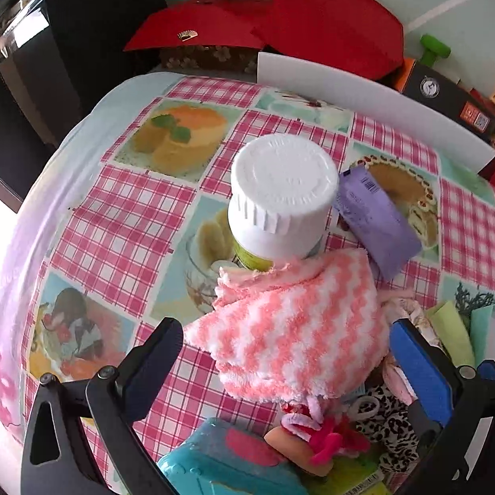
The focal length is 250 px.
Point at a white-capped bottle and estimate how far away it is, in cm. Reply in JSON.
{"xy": [282, 199], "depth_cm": 10.2}
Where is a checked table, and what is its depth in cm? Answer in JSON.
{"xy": [126, 215], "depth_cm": 19.3}
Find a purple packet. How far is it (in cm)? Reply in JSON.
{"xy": [374, 219], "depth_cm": 20.5}
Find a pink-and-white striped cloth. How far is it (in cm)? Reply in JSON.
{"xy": [298, 327], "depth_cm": 13.6}
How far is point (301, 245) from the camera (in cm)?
13.3
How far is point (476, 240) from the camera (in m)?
0.230
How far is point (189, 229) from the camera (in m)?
0.198
